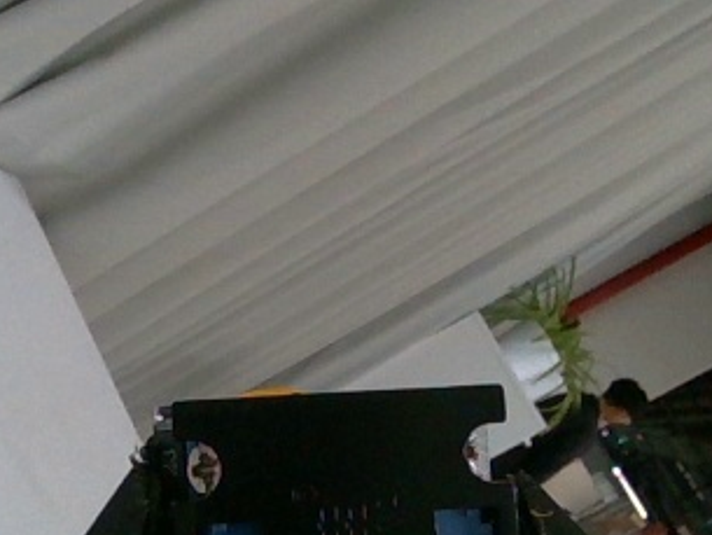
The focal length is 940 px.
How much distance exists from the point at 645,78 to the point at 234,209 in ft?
2.250

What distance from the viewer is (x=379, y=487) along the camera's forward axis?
88mm

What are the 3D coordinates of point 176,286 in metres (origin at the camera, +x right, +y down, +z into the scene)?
(-0.231, 0.024, 1.181)

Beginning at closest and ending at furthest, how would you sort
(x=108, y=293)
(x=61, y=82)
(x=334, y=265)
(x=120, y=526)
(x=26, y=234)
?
1. (x=120, y=526)
2. (x=61, y=82)
3. (x=26, y=234)
4. (x=108, y=293)
5. (x=334, y=265)

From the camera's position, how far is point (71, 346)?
85.4cm

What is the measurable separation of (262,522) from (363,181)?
1123 millimetres

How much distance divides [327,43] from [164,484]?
903 mm

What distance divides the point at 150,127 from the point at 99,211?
12.5cm

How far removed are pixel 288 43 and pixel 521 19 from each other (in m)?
0.284

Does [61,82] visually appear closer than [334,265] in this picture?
Yes

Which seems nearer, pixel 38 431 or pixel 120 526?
pixel 120 526

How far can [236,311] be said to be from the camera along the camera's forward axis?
1369 millimetres

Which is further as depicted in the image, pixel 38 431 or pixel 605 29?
pixel 605 29

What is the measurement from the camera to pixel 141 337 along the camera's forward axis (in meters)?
1.252

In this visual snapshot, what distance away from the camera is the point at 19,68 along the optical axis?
725 mm

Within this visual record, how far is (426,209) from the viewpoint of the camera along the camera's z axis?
56.13 inches

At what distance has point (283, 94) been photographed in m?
0.970

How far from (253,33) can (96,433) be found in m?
0.394

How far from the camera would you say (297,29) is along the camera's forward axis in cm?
90.5

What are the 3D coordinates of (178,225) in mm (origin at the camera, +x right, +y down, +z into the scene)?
(-197, -47, 1020)

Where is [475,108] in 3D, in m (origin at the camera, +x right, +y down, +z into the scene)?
(0.144, -0.196, 1.180)

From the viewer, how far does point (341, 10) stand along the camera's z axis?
0.918 metres

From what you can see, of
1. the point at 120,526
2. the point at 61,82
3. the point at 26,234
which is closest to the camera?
the point at 120,526
